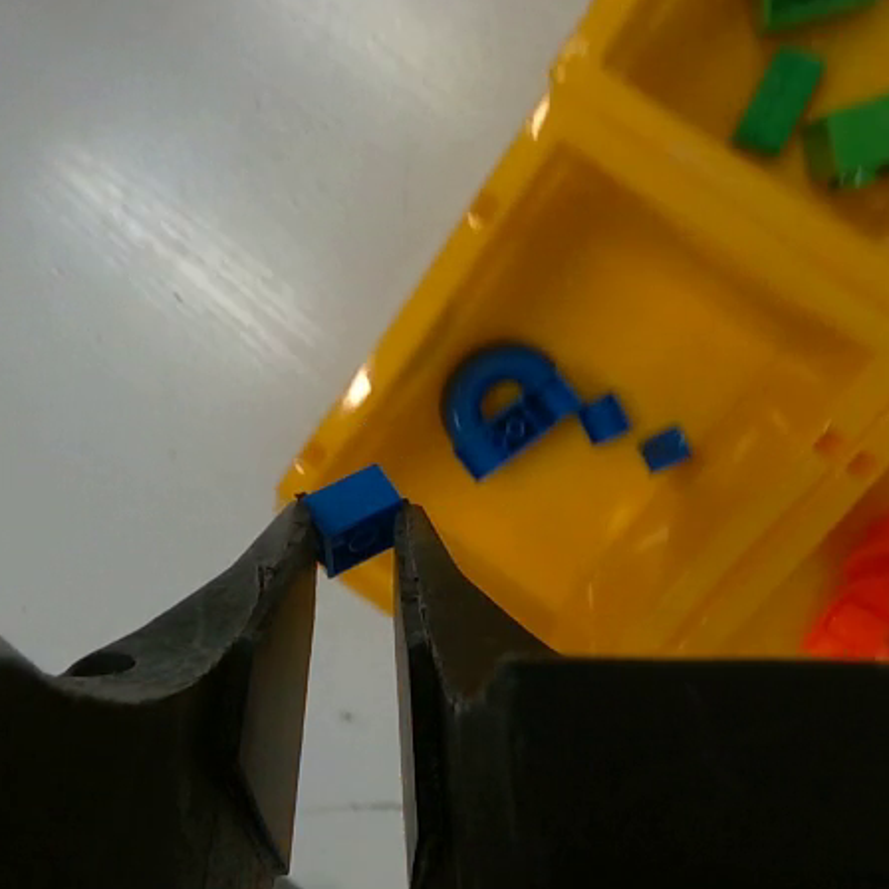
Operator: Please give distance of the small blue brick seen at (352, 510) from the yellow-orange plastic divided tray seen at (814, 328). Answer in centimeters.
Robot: 15.1 centimeters
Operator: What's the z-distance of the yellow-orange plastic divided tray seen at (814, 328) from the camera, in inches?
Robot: 8.4 inches
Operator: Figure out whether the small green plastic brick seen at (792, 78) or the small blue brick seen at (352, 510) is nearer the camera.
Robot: the small blue brick
